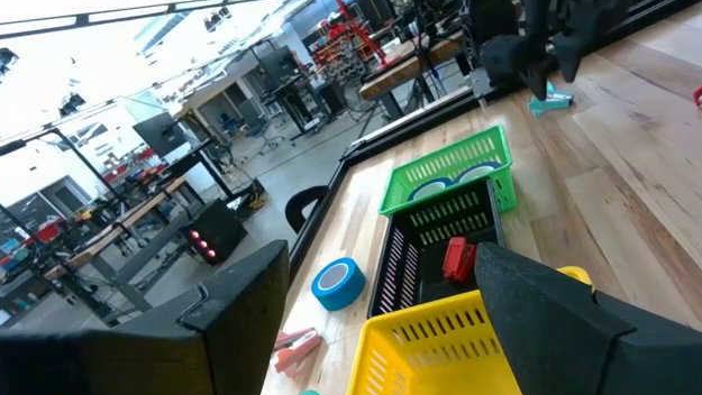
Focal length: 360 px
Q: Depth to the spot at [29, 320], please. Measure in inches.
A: 128.5 inches from the camera.
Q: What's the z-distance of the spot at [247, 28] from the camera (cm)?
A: Close to 445.7 centimetres.
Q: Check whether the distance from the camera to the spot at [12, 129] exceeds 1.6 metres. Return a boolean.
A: True
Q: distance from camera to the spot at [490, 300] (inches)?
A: It's roughly 3.8 inches from the lens.
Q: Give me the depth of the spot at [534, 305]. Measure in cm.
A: 7.6 centimetres or so.
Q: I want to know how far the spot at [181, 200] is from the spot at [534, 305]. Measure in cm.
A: I get 398.7 centimetres.
